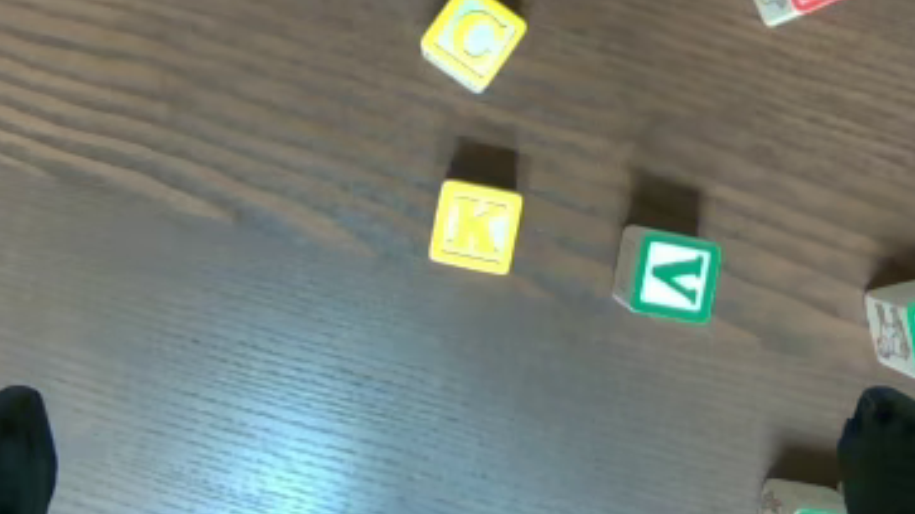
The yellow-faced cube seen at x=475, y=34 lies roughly 223 mm from the fingertips.
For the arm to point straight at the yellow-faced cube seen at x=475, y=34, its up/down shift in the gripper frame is 24 mm down.
